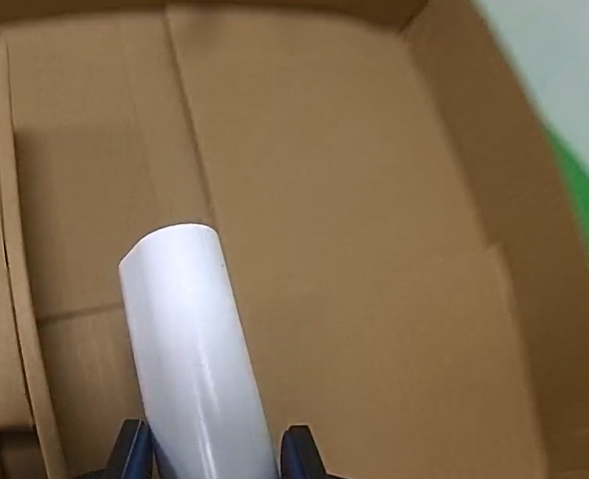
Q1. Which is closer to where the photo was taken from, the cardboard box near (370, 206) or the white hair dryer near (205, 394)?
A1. The white hair dryer

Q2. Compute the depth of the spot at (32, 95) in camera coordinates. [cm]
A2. About 20.1 centimetres

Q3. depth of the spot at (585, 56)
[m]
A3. About 0.576 metres

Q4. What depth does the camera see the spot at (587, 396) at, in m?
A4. About 0.222 metres

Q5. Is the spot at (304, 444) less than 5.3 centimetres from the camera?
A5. Nope

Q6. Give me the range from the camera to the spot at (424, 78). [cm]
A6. About 31.2 centimetres

